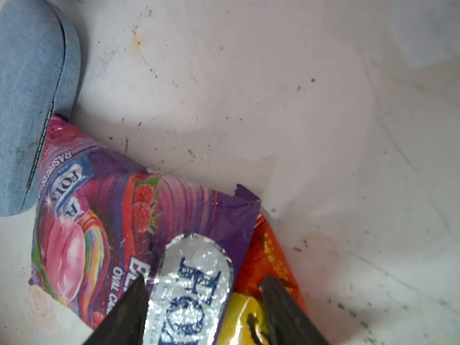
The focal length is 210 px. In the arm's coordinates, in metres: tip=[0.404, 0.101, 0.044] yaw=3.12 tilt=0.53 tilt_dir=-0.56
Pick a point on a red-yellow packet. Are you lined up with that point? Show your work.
Red-yellow packet: pixel (264, 258)
Going straight down, the gripper lands at: (206, 282)
Offset right in the image ≈ 0.023 m
Offset up in the image ≈ 0.009 m
Image right, in the arm's axes = (cos(yaw), sin(yaw)) = (cos(3.12), sin(3.12)) = (-1.000, 0.022)
Image up, in the arm's axes = (-sin(yaw), cos(yaw)) = (-0.022, -1.000)
Move = offset right × image right + offset up × image up = 0.023 × (-1.000, 0.022) + 0.009 × (-0.022, -1.000) = (-0.023, -0.008) m
New position = tip + move = (0.404, 0.101) + (-0.023, -0.008) = (0.381, 0.093) m
Length of the move = √((-0.023)² + (-0.008)²) = 0.024 m
Lined up (within 0.02 m)? 0.024 ≥ 0.02, so no
